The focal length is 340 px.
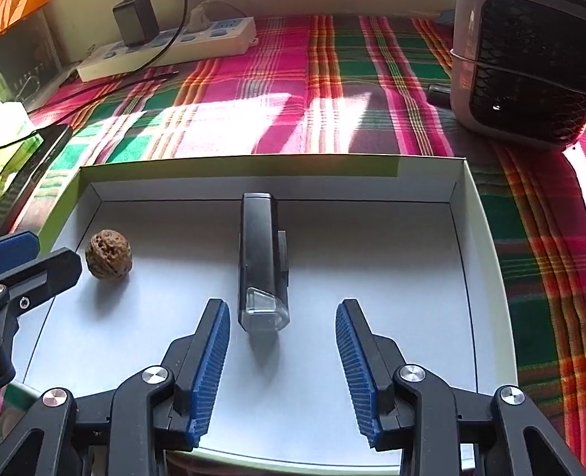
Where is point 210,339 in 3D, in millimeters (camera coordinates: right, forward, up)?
(-24, 96, -30)

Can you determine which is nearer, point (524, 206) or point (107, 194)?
point (524, 206)

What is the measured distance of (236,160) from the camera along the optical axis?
7.29 inches

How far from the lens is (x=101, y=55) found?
383mm

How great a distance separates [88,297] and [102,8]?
1.656 feet

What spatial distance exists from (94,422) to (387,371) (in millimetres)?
74

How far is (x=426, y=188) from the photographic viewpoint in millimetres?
184

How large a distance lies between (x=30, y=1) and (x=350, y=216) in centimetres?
56.0

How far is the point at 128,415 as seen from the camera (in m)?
0.063

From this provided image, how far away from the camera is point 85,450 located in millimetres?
62

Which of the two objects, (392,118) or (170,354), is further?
(392,118)

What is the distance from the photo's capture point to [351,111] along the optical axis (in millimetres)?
260

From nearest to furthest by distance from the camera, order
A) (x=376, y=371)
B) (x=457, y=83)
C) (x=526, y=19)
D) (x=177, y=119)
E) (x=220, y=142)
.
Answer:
(x=376, y=371), (x=526, y=19), (x=457, y=83), (x=220, y=142), (x=177, y=119)

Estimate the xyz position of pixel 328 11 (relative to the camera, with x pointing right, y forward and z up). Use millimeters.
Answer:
(55, 417, 325)

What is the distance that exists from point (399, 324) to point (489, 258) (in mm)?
52

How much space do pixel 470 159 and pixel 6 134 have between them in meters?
0.447

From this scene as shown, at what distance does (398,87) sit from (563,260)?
20.5cm

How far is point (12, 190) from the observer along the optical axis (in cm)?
25.3

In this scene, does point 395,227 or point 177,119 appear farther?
point 177,119

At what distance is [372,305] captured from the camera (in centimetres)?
16.0

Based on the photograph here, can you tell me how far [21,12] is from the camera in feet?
0.987

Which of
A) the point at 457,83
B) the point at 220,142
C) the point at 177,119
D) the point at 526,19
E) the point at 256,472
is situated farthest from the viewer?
the point at 177,119

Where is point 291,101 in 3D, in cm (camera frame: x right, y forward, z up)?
(-0.1, 27.4, 11.5)
